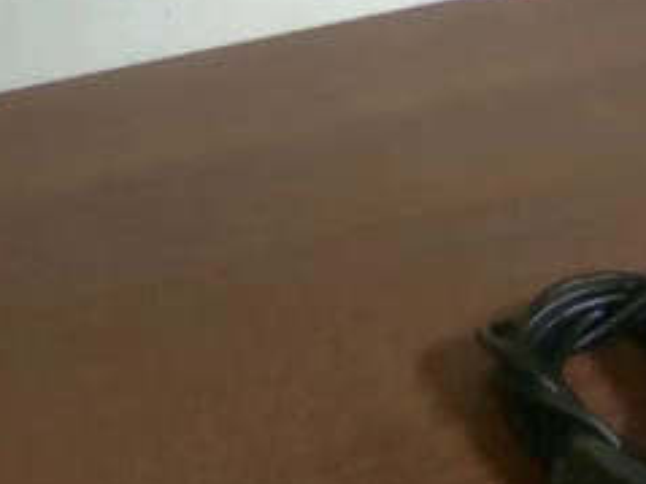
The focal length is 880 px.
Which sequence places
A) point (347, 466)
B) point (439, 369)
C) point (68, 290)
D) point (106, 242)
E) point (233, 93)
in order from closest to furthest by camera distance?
point (347, 466)
point (439, 369)
point (68, 290)
point (106, 242)
point (233, 93)

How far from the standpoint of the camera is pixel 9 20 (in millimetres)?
563

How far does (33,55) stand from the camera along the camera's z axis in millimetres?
582

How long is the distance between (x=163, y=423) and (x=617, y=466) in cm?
25.9

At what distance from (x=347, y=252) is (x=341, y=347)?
6.4cm

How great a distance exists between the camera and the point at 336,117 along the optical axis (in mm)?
531

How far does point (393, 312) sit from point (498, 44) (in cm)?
28.9

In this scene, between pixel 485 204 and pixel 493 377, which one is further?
pixel 485 204

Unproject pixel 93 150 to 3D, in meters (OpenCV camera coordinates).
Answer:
(-0.137, -0.055, 0.511)

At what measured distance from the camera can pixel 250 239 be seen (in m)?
0.43

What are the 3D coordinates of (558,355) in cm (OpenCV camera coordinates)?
(8.1, 4.0, 34.0)

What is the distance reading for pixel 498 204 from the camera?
1.481 feet

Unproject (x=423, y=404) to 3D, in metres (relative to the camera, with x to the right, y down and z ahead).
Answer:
(0.034, 0.059, 0.343)

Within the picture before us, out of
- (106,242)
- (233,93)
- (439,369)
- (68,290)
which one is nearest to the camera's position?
(439,369)

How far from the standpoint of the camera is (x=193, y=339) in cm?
37.2

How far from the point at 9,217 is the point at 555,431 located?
28.8cm

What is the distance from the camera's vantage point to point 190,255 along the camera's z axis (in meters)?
0.42

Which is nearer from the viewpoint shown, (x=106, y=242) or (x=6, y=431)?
(x=6, y=431)

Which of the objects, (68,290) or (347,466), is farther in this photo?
(68,290)

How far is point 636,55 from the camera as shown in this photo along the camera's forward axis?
582mm

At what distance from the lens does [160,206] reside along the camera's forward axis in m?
0.46

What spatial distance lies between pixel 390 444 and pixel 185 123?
0.905ft

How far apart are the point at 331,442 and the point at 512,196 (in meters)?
0.18
